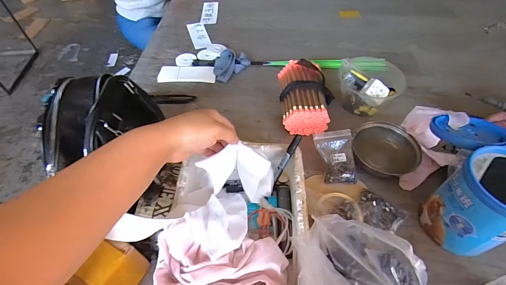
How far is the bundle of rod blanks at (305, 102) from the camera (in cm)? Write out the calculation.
Edges: (305, 59), (305, 135)
Actual size: about 20.3 cm
Size in pixels = 135 - 59 = 76 px
Focal length: about 270 px
Depth = focal length * actual size / size in pixels = 270 * 20.3 / 76 = 72.1 cm
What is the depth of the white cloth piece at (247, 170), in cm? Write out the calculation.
Edges: (195, 166), (271, 166)
Actual size: about 11.3 cm
Size in pixels = 271 - 195 = 76 px
Depth = focal length * actual size / size in pixels = 270 * 11.3 / 76 = 40.1 cm
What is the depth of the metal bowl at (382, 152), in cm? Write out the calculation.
Edges: (352, 149), (421, 149)
Actual size: about 15.9 cm
Size in pixels = 421 - 352 = 69 px
Depth = focal length * actual size / size in pixels = 270 * 15.9 / 69 = 62.2 cm
